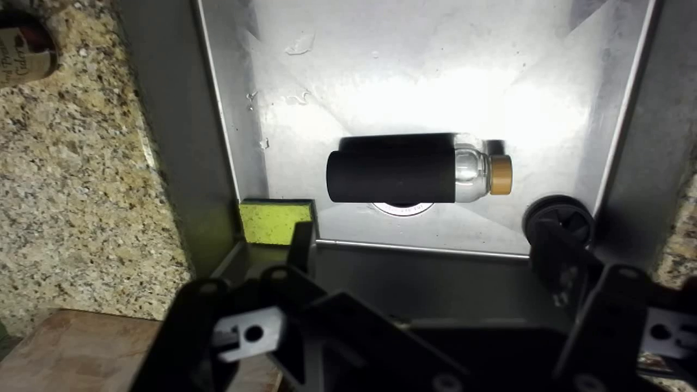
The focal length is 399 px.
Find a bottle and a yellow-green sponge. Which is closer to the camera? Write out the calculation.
Bottle: at (392, 177), depth ~ 51.4 cm
Yellow-green sponge: at (275, 222), depth ~ 66.1 cm
Compare the depths: 51.4 < 66.1
Closer: bottle
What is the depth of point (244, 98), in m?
0.572
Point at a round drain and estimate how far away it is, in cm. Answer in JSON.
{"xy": [405, 210], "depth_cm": 61.1}
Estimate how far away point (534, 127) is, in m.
0.511
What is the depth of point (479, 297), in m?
0.552
